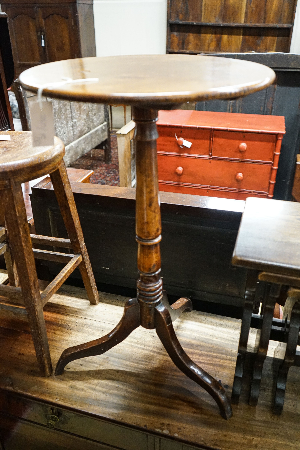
Query: What's the camera depth reading for the white string tag seen at (46, 113)? Measure in centimetres.
Result: It's about 97.6 cm away.
Query: I'd like to know which is nearer the camera: the surface at (126, 374) or the turned wooden pedestal column seen at (147, 215).
Result: Going with the turned wooden pedestal column seen at (147, 215).
Query: I'm trying to tell which is farther from the camera, the small table top seen at (149, 79) or the surface at (208, 263).
Result: The surface at (208, 263) lies farther out.
Query: Along the viewing direction, how far away is the stool leg seen at (74, 228)? Measure in centimetres.
Result: The depth is 129.1 cm.
Query: What's the camera depth reading for the surface at (176, 275)? Measure in centimetres.
Result: It's roughly 141.1 cm from the lens.
Query: Depth of the surface at (146, 278) from the viewer? Measure in centimetres.
Result: Its depth is about 112.5 cm.
